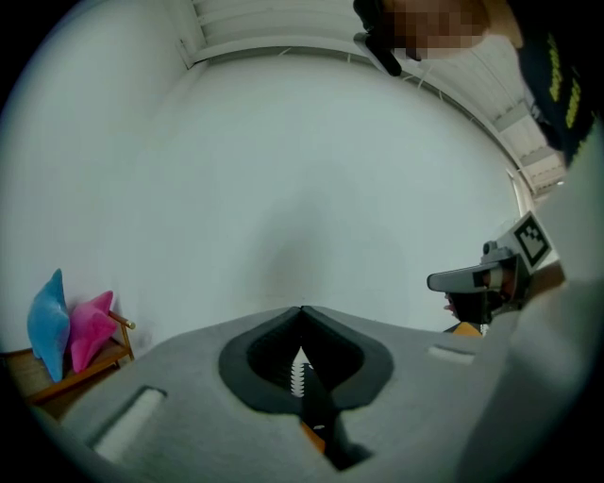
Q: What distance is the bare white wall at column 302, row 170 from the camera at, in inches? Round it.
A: 21 inches.
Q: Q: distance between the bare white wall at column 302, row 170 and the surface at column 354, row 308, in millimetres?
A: 573 millimetres.
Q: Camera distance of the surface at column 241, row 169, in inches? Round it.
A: 20 inches.
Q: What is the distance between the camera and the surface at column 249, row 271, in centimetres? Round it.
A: 48 centimetres.
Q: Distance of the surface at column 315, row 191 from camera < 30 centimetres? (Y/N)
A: N.
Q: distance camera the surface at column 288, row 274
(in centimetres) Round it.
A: 49 centimetres.
